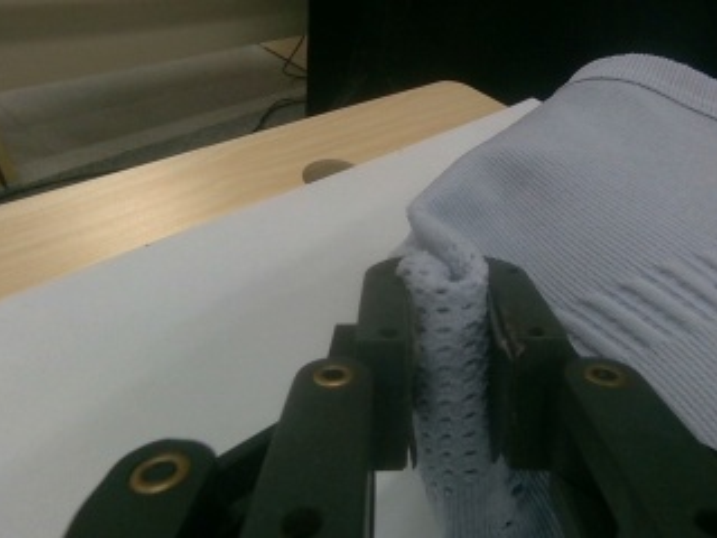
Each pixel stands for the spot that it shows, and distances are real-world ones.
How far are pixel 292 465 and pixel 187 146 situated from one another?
5.186 ft

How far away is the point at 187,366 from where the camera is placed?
8.72 inches

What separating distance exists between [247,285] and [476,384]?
188 millimetres

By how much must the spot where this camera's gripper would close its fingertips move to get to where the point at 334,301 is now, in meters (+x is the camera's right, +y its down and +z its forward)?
(-0.030, 0.010, 0.146)

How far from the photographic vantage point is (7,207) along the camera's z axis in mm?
310

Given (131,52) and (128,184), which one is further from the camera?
(131,52)

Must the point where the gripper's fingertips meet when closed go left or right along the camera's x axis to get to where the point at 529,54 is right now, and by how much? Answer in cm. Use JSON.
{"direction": "right", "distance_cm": 34.1}

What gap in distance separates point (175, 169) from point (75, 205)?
69 mm

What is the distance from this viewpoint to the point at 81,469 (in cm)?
18.6

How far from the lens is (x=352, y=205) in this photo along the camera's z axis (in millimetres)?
319

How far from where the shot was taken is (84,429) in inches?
7.76

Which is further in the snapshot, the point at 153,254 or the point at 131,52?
the point at 131,52

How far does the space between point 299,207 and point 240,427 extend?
14.9 centimetres

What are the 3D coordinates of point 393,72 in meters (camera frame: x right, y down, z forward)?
(0.097, -0.541, 1.334)

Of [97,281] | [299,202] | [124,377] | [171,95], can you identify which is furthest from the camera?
[171,95]

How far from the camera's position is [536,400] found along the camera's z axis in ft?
0.243

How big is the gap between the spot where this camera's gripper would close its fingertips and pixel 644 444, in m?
0.062

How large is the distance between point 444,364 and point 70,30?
1385 mm

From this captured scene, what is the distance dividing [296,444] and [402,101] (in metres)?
0.462

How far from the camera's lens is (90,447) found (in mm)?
192

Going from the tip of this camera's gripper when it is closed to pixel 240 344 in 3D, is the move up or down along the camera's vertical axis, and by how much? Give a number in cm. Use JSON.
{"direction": "down", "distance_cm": 2.8}

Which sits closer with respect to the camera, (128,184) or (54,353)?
(54,353)

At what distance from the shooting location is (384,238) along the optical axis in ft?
0.981

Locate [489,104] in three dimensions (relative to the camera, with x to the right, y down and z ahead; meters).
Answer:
(0.137, -0.172, 0.497)

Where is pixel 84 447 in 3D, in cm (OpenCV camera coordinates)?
(-10.4, 6.8, 19.2)

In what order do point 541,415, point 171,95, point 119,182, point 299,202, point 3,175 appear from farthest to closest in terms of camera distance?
point 171,95 > point 3,175 > point 119,182 > point 299,202 > point 541,415

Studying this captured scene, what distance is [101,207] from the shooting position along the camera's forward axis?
0.321m
